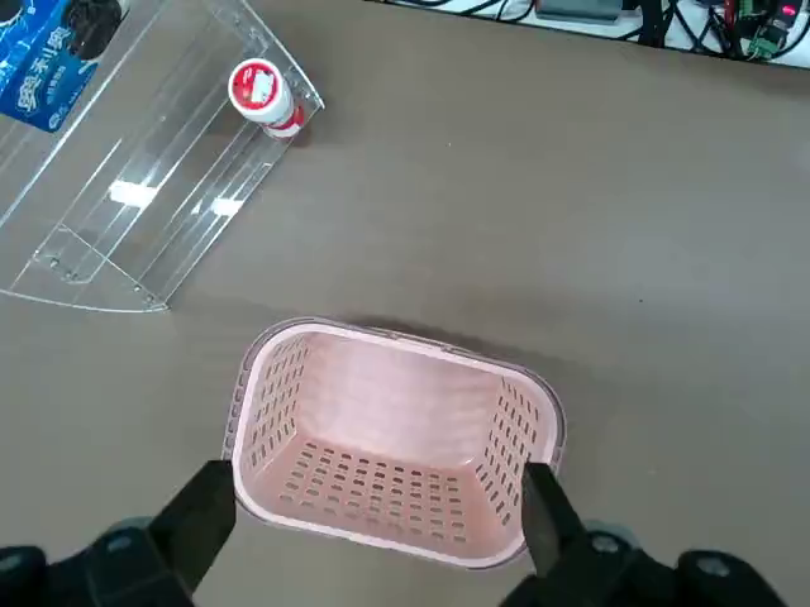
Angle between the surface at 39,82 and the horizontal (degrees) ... 83
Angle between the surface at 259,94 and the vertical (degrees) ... 88
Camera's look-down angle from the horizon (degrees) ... 85
